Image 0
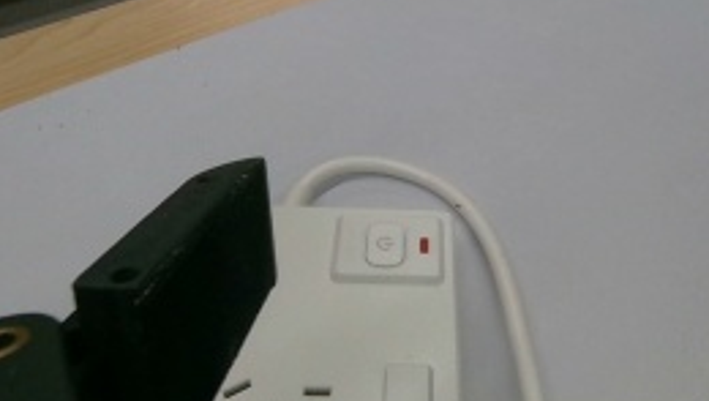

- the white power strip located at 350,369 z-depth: 18.4 cm
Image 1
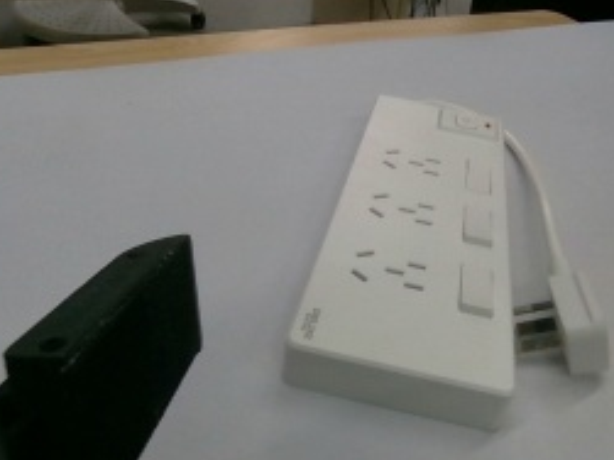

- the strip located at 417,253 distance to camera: 23.5 cm
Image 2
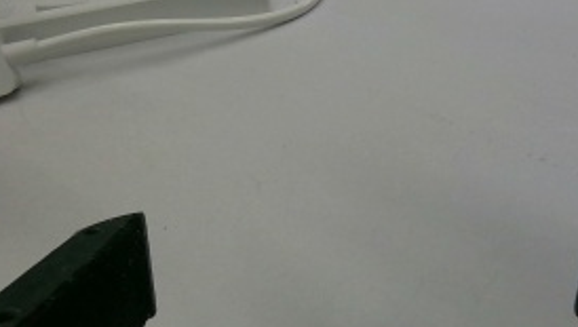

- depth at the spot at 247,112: 22.8 cm
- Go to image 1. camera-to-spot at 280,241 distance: 27.4 cm
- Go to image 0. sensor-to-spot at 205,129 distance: 29.0 cm
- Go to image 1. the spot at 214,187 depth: 30.4 cm
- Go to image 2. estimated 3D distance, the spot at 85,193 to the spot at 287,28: 15.4 cm
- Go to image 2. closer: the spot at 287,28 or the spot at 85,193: the spot at 85,193
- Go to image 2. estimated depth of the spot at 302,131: 21.3 cm
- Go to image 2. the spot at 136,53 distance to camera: 28.6 cm
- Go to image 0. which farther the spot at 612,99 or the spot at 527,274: the spot at 612,99
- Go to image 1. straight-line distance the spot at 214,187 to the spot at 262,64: 16.4 cm
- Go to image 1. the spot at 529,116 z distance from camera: 40.0 cm
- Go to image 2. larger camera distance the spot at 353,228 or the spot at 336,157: the spot at 336,157
